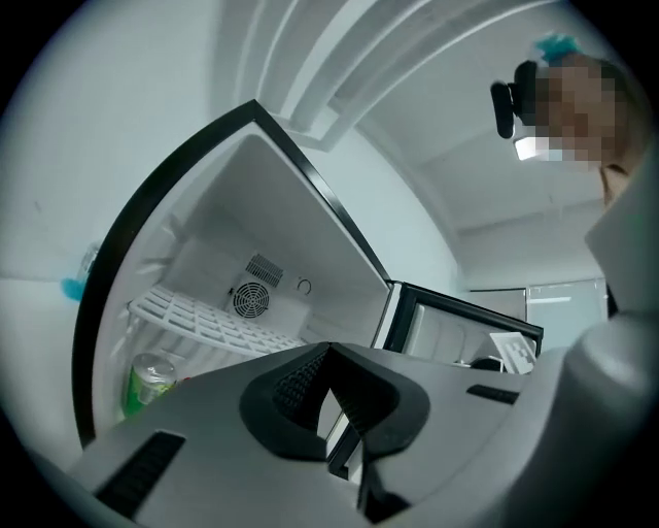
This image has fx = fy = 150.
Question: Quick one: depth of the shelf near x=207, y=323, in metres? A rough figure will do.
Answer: 0.16 metres.

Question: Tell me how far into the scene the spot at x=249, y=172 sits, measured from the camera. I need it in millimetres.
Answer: 158 millimetres.

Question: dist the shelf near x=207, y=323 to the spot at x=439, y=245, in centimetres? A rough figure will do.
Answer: 195 centimetres.

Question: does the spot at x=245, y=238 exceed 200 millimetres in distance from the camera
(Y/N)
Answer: Y.

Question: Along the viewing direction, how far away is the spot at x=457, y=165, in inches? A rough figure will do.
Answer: 47 inches.

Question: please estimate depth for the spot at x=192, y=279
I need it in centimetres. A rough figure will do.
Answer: 23 centimetres.

